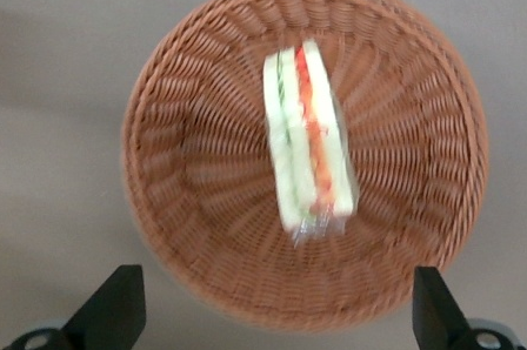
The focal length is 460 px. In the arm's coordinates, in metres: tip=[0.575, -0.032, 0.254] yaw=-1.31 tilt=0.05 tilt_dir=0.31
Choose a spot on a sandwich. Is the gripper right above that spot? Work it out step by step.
Sandwich: pixel (309, 142)
Where the gripper would land: (296, 183)
Gap right in the picture: about 0.009 m
Gap up in the picture: about 0.025 m
Picture right, in the arm's axes = (cos(yaw), sin(yaw)) = (cos(-1.31), sin(-1.31)) = (0.258, -0.966)
Picture up, in the arm's axes = (-sin(yaw), cos(yaw)) = (0.966, 0.258)
Move = gap right * picture right + gap up * picture up = 0.009 * (0.258, -0.966) + 0.025 * (0.966, 0.258) = (0.026, -0.002) m
New position = tip + move = (0.575, -0.032) + (0.026, -0.002) = (0.601, -0.034) m
Distance to move = sqrt(0.026^2 + (-0.002)^2) = 0.026 m
Lined up (within 0.02 m)? 0.026 >= 0.02, so no
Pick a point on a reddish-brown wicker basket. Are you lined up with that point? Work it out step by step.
Reddish-brown wicker basket: pixel (198, 169)
Where the gripper would land: (296, 183)
Gap right in the picture: about -0.093 m
Gap up in the picture: about -0.014 m (as if seen from straight overhead; perspective puts the point's pixel above the landing spot)
Picture right, in the arm's axes = (cos(yaw), sin(yaw)) = (cos(-1.31), sin(-1.31)) = (0.258, -0.966)
Picture up, in the arm's axes = (-sin(yaw), cos(yaw)) = (0.966, 0.258)
Move = gap right * picture right + gap up * picture up = -0.093 * (0.258, -0.966) + (-0.014) * (0.966, 0.258) = (-0.038, 0.086) m
New position = tip + move = (0.575, -0.032) + (-0.038, 0.086) = (0.537, 0.054) m
Distance to move = sqrt((-0.038)^2 + 0.086^2) = 0.094 m
Lined up (within 0.02 m)? 0.094 >= 0.02, so no
